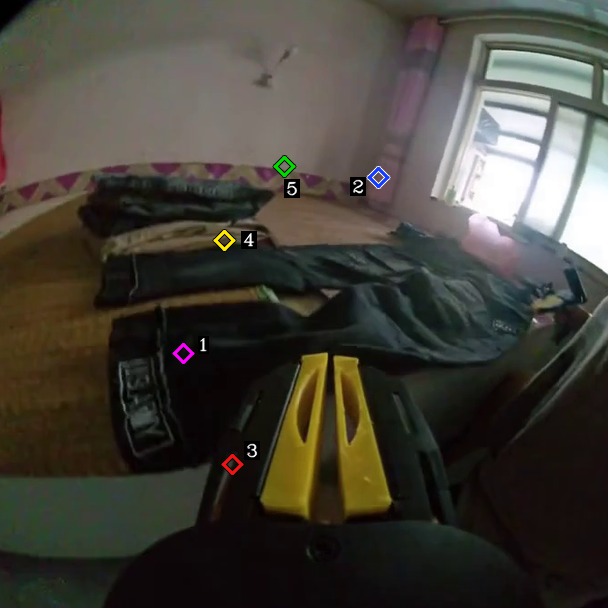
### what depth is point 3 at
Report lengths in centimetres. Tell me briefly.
Point 3 has a depth from the camera of 6.4 centimeters.

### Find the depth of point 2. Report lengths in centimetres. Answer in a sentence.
The estimated depth of point 2 from the camera is 211.5 centimeters.

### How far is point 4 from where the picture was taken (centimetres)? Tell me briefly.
The picture puts point 4 at a depth of 53.4 centimeters.

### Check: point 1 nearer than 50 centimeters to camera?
yep

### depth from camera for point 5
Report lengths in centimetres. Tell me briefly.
The range from the camera to point 5 is 204.3 centimeters.

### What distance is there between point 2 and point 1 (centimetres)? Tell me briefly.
The 3D distance between point 2 and point 1 comes to 235.7 centimeters.

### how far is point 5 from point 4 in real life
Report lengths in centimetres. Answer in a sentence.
A straight line from point 4 to point 5 would be 182.7 centimeters long.

